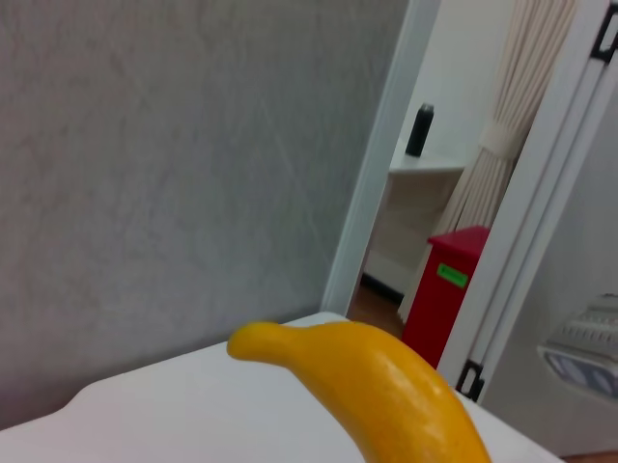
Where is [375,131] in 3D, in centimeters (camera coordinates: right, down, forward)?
(9.0, -12.7, 72.7)

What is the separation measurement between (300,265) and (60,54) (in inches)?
16.39

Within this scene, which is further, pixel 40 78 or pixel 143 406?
pixel 143 406

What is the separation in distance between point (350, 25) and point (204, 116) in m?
0.197

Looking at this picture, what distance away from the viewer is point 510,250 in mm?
1031

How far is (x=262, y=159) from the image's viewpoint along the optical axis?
591 millimetres

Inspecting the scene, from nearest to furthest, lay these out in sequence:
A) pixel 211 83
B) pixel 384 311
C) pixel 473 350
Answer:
pixel 211 83 → pixel 473 350 → pixel 384 311

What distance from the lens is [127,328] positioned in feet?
1.868

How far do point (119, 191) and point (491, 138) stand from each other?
1.617m

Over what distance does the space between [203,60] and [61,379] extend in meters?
0.313

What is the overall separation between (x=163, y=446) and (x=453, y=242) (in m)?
1.402

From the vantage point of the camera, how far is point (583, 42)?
926 millimetres

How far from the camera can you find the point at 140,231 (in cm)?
51.9

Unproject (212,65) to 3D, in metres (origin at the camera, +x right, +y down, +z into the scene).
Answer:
(-0.074, -0.140, 0.489)

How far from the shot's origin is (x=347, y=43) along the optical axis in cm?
61.4

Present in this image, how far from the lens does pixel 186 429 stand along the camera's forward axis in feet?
1.714

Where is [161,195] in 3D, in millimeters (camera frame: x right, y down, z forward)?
(-123, -34, 517)

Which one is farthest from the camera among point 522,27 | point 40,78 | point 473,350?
point 522,27

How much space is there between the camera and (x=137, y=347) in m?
0.594

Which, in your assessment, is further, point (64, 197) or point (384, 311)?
point (384, 311)

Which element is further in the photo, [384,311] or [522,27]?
[384,311]

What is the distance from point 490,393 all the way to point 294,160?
28.55 inches

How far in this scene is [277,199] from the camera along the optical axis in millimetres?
647
